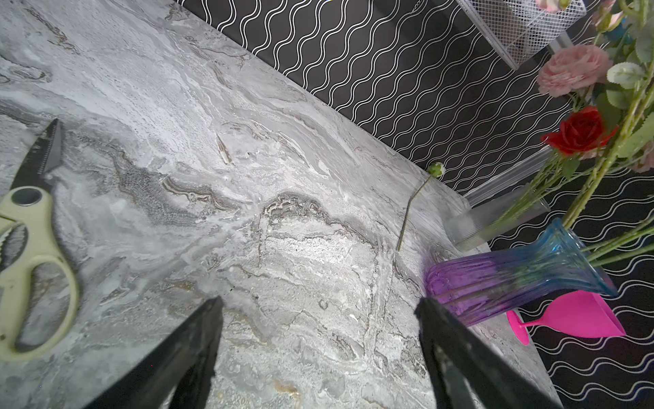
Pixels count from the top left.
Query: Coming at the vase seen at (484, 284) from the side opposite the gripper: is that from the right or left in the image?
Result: Right
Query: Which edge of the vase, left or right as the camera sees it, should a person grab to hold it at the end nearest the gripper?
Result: Left
